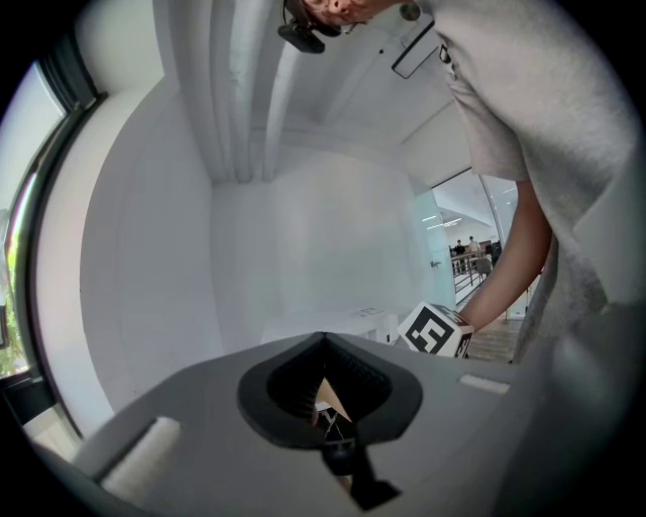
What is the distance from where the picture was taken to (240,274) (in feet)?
3.388

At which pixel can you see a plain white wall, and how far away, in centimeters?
(302, 232), 122.0 centimeters

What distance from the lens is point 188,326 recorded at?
0.516 metres

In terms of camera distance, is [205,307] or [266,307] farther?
[266,307]

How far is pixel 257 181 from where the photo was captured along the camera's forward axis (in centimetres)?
113.6

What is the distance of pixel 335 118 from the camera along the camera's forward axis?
1.454 metres

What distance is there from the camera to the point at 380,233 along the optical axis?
1.502 m

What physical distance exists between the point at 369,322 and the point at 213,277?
1.085 m

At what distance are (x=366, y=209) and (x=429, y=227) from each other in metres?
1.116

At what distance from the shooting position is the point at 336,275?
50.40 inches

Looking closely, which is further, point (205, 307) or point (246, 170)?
point (246, 170)

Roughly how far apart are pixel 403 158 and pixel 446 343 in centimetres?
263.2

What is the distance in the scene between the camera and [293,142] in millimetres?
1293

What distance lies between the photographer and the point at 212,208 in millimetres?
989

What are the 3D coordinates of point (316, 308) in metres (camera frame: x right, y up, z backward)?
(-0.062, -0.400, -1.188)

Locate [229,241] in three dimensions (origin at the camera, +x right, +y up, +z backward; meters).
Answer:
(-0.701, 0.125, -1.024)

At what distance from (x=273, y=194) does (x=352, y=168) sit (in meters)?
0.923

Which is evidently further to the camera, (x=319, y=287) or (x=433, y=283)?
(x=433, y=283)
